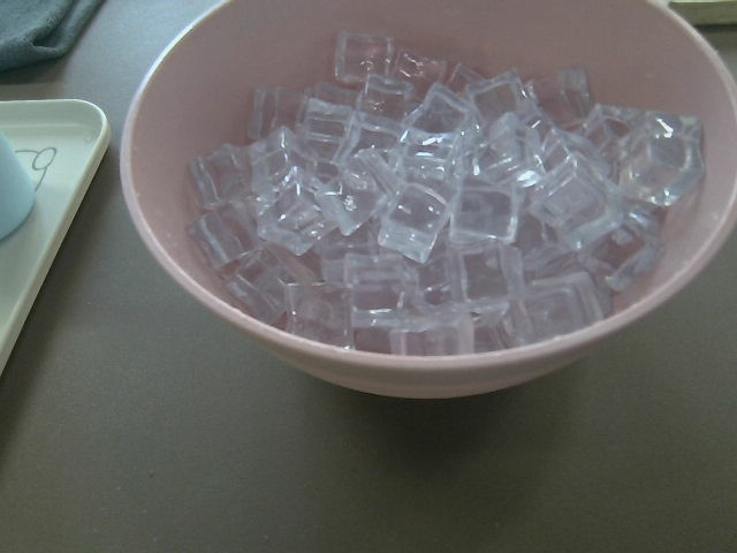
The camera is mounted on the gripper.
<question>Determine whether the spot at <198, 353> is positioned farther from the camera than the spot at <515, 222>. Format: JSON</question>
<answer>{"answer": true}</answer>
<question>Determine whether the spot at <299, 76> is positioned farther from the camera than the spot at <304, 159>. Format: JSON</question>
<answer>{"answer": true}</answer>
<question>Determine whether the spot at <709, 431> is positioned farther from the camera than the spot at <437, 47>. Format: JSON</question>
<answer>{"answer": false}</answer>
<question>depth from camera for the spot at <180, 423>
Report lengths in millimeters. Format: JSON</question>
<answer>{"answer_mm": 223}</answer>
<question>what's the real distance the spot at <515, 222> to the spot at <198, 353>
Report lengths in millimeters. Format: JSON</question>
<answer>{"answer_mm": 148}</answer>
